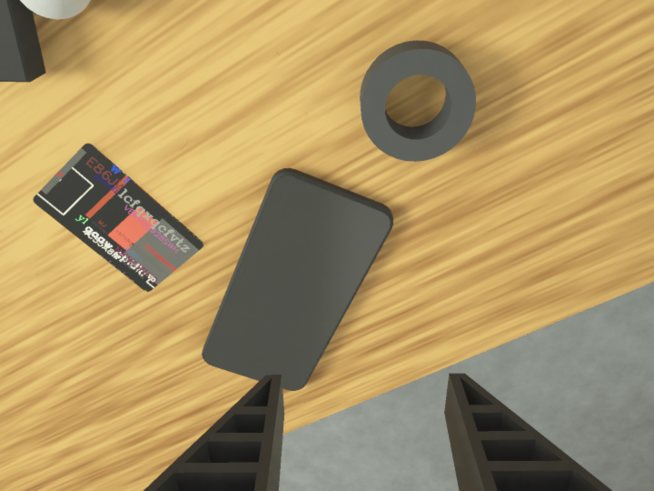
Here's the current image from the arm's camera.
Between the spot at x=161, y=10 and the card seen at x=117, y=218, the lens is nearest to the spot at x=161, y=10.
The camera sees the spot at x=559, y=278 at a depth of 351 mm.
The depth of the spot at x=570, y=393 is 1606 mm.
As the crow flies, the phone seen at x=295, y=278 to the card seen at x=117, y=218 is 109 mm.
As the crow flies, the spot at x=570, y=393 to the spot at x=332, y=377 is 1419 mm.
